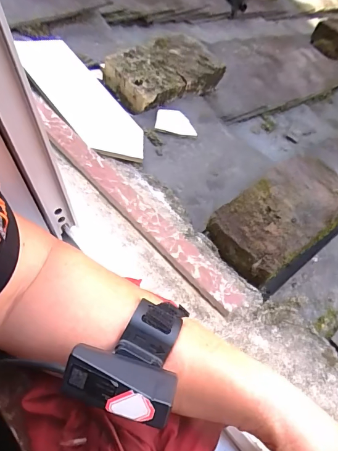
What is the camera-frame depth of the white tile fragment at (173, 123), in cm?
60.6
